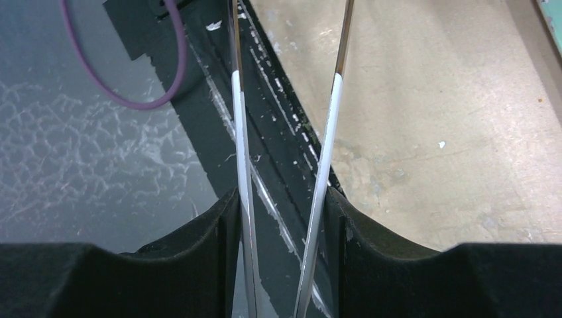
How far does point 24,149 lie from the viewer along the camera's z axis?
335mm

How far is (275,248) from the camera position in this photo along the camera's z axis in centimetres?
28.8

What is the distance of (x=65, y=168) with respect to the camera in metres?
0.327

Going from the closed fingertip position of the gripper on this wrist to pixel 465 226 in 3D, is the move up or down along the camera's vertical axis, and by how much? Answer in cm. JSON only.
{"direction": "down", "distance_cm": 4.2}

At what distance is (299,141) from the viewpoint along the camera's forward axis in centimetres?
27.5

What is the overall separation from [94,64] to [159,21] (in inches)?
3.50

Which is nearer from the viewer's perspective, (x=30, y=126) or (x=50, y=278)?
(x=50, y=278)

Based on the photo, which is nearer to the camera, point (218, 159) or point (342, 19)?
point (342, 19)

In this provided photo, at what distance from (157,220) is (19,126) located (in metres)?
0.204

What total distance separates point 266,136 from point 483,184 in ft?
0.659

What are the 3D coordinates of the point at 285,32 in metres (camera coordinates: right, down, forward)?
(-0.001, -0.122, 0.268)

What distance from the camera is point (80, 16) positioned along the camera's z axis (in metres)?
0.298

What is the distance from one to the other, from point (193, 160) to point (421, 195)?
224 mm

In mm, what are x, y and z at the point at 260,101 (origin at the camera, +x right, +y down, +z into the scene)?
(-25, -60, 277)

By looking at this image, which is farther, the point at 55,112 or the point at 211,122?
the point at 55,112

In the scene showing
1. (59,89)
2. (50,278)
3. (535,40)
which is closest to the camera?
(50,278)

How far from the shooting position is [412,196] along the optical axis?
26.4cm

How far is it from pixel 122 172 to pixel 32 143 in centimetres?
12.5

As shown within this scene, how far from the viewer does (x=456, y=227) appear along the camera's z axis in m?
0.260

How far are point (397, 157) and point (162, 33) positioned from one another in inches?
10.18

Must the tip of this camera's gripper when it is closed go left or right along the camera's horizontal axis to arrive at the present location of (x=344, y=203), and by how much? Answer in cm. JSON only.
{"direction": "right", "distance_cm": 2.6}

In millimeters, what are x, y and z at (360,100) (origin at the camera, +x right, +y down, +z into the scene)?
(68, -57, 263)

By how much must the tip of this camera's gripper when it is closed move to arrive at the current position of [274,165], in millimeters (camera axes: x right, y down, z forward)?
(-11, -13, 133)

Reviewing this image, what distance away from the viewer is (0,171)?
346 millimetres

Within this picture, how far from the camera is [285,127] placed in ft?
0.907

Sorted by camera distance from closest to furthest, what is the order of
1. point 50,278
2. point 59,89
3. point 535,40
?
point 50,278 < point 535,40 < point 59,89

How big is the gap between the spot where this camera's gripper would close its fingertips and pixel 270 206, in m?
0.138
